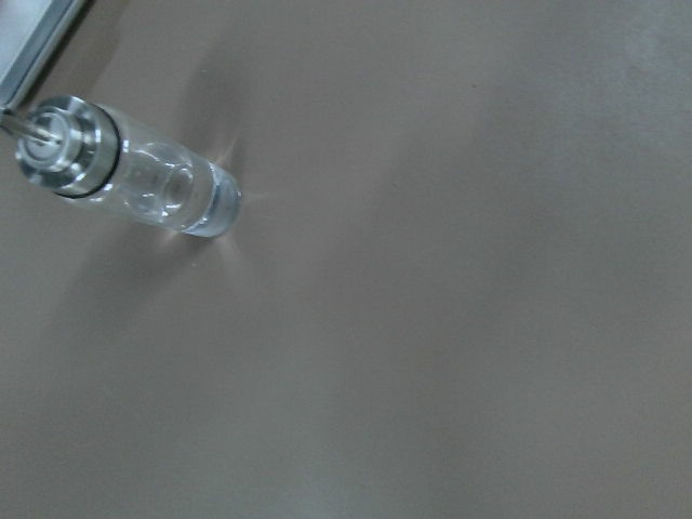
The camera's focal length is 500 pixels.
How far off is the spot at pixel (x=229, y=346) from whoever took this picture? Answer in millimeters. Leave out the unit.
409
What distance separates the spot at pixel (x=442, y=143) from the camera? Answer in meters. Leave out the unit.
0.382
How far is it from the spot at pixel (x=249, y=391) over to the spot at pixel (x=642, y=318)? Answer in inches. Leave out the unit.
11.7
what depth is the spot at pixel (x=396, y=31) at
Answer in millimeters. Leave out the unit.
394
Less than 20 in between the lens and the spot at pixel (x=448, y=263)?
yes
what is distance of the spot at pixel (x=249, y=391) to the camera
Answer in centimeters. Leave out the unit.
40.4
